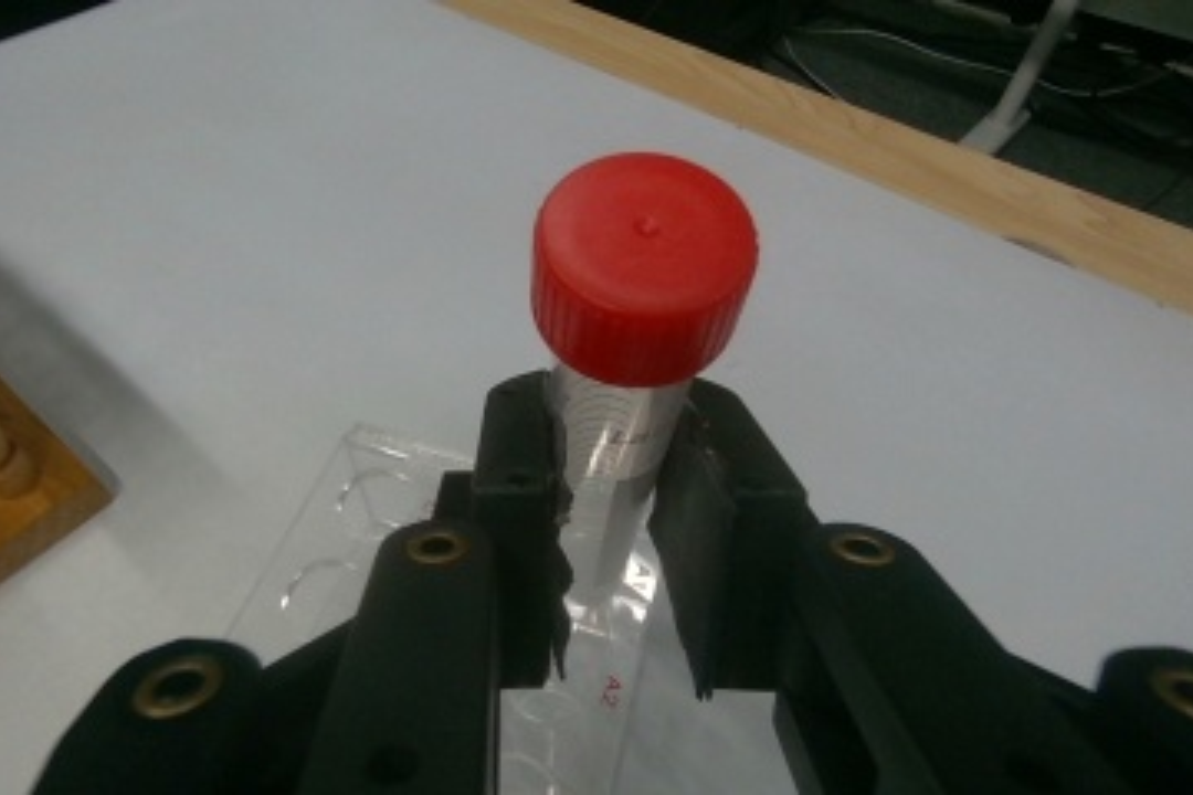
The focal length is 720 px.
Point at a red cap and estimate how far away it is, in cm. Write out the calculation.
Position in the image: (647, 233)
Edges: (601, 380), (674, 160)
Size in pixels = sqrt((674 - 601)^2 + (380 - 160)^2) = 232 px
Real size ≈ 1.9 cm
Depth = focal length * real size / size in pixels = 720 * 1.9 / 232 = 5.9 cm
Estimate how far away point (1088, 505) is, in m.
0.24
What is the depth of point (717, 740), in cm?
19.3
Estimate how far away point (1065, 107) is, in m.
1.57
